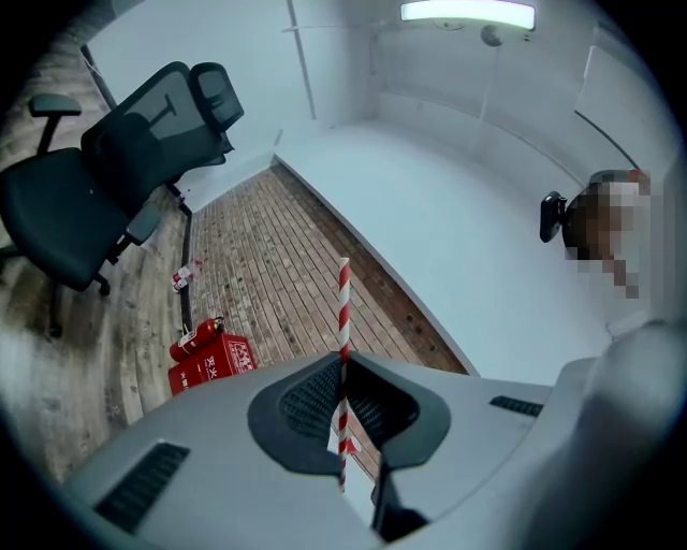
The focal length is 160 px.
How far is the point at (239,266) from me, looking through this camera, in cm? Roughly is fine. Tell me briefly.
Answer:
From the viewpoint of this photo, the point at (239,266) is 119 cm away.
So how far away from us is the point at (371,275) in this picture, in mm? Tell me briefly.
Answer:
The point at (371,275) sits 1018 mm from the camera.
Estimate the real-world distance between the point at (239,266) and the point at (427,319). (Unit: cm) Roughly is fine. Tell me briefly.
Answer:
The point at (239,266) and the point at (427,319) sit about 140 cm from each other.
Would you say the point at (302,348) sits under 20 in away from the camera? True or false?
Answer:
false
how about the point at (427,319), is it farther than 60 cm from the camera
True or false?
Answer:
true
